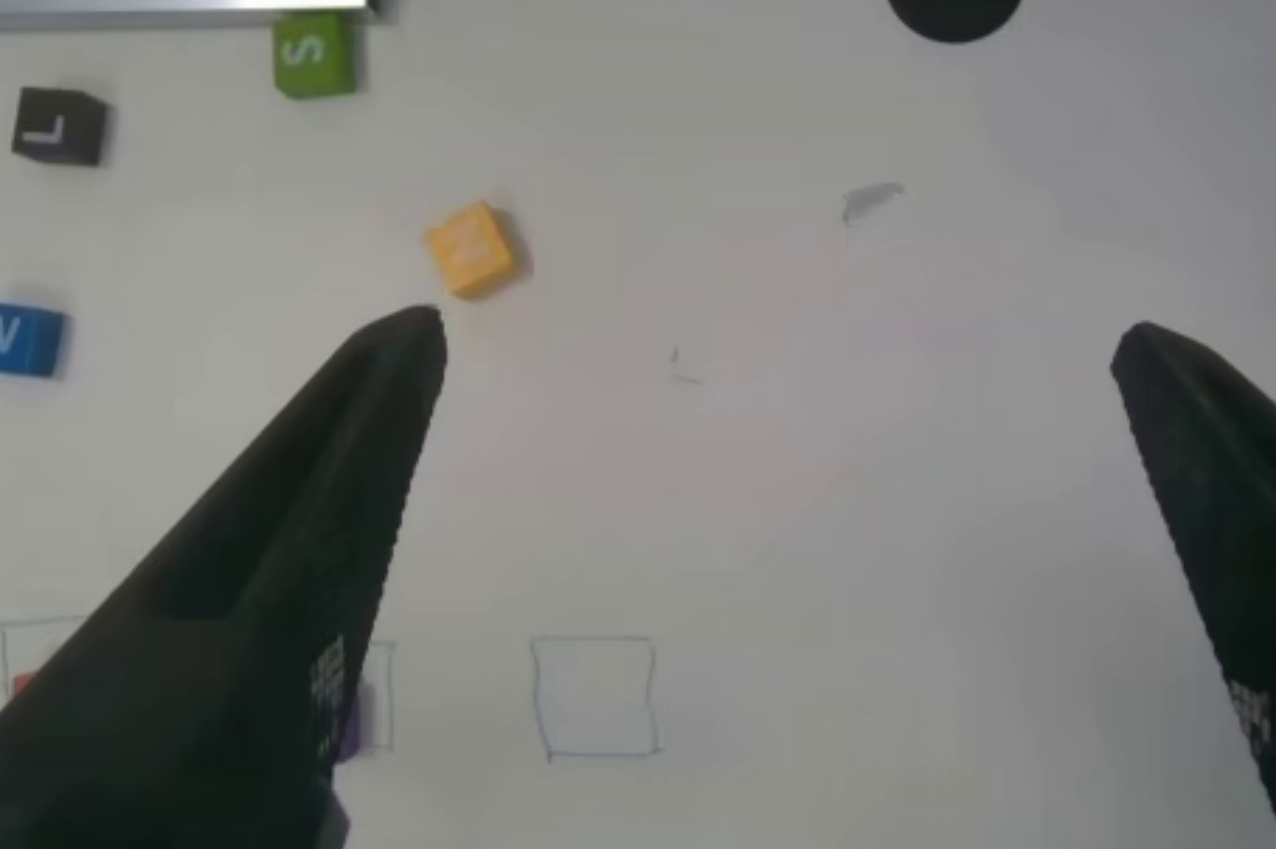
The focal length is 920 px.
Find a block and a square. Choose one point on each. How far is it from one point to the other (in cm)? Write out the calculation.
Block: at (60, 119), depth ~ 39.0 cm
Square: at (591, 670), depth ~ 37.2 cm
Offset across the image ~ 32.8 cm
Depth offset = 39.0 - 37.2 = 1.8 cm
Distance = sqrt(offset across the image**2 + depth offset**2) = sqrt(32.8**2 + 1.8**2) = 32.8 cm
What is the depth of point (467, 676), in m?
0.375
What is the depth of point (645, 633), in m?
0.372
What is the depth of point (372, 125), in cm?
39.8
